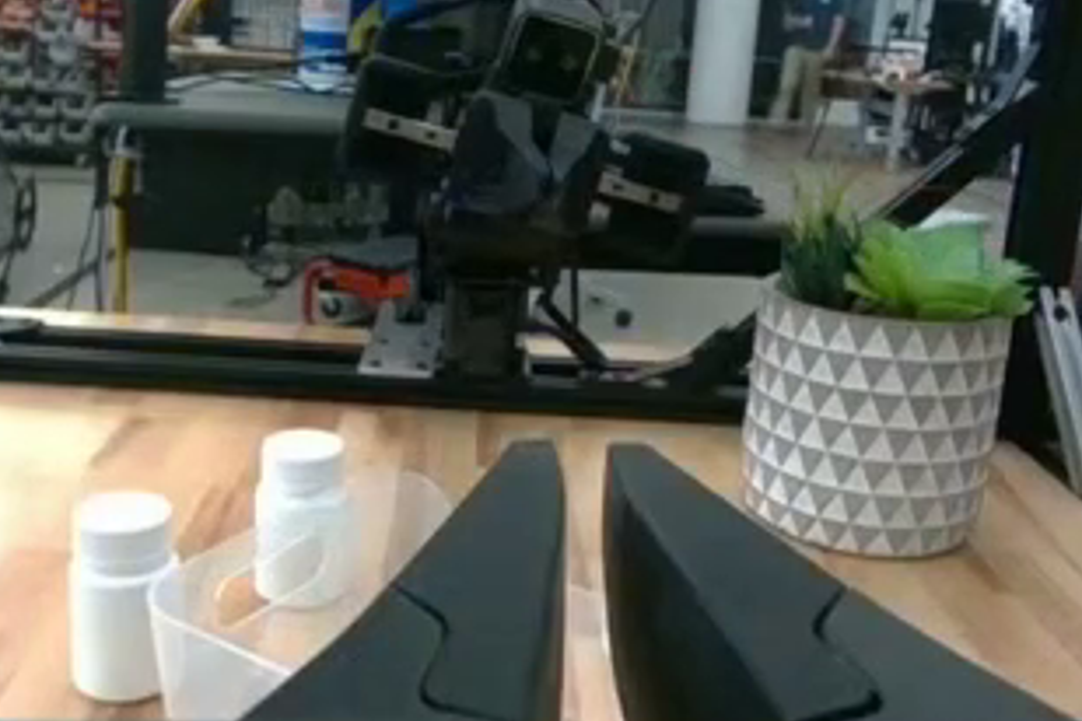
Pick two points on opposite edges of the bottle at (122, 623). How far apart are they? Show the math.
True span ≈ 8.1 cm
Edges: (122, 495), (122, 701)
Apparent span = 701 − 495 = 206 px
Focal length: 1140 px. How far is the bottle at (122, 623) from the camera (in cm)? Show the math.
Distance from the camera = focal length × true span / apparent span = 1140 × 8.1 / 206 = 44.8 cm
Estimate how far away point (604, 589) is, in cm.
9.9
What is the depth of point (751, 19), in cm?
499.6
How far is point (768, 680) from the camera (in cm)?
6.3
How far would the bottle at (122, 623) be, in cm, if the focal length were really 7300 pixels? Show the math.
Distance from the camera = focal length × true span / apparent span = 7300 × 8.1 / 206 = 287.0 cm
